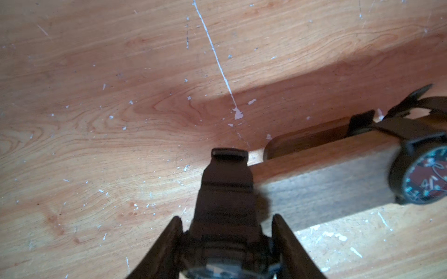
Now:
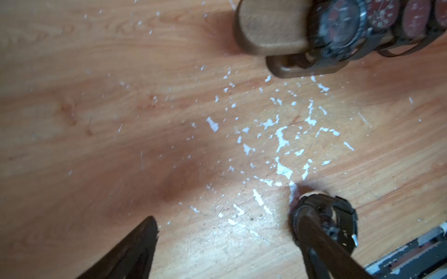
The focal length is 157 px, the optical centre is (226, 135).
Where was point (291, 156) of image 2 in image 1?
hidden
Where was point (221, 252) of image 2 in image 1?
out of view
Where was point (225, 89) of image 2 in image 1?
hidden
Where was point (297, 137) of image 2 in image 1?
hidden
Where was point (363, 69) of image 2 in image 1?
hidden
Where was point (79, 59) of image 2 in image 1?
[55, 167]
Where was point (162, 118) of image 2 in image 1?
[145, 225]
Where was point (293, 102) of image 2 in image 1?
hidden
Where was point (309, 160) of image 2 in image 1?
hidden
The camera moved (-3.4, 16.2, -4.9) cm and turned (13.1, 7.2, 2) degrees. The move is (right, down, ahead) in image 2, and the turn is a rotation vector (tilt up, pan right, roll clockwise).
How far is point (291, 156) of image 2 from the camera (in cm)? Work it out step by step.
In image 1: hidden, so can't triangulate
Depth ≈ 21.4 cm
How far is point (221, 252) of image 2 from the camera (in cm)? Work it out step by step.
In image 1: out of view, so can't triangulate
Depth ≈ 18.3 cm
